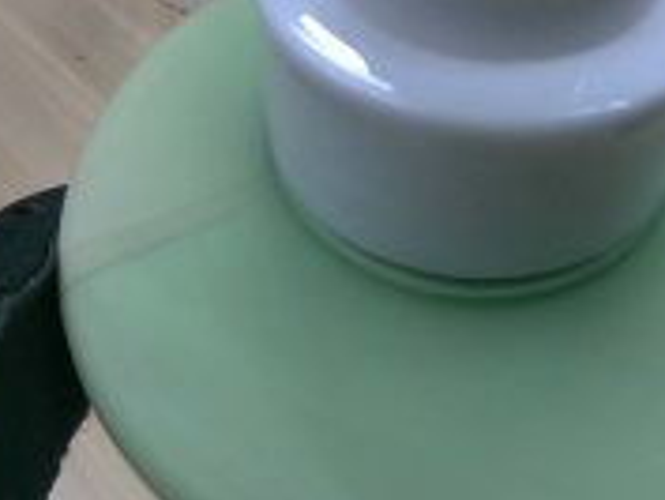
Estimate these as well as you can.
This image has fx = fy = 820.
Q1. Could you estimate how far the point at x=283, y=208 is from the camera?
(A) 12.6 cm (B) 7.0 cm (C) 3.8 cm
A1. (B)

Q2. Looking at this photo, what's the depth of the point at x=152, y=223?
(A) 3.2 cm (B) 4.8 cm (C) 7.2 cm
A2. (C)

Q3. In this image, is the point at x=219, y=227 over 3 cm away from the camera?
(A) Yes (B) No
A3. (A)

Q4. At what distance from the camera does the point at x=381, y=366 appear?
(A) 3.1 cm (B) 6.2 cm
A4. (B)

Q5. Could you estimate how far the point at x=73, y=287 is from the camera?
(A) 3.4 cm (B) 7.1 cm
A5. (B)

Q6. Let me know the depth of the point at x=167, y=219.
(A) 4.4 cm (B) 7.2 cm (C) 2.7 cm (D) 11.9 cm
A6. (B)

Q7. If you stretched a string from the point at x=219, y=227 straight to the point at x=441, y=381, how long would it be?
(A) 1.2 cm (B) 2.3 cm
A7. (B)

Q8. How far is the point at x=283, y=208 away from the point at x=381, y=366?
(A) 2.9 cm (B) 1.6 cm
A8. (B)

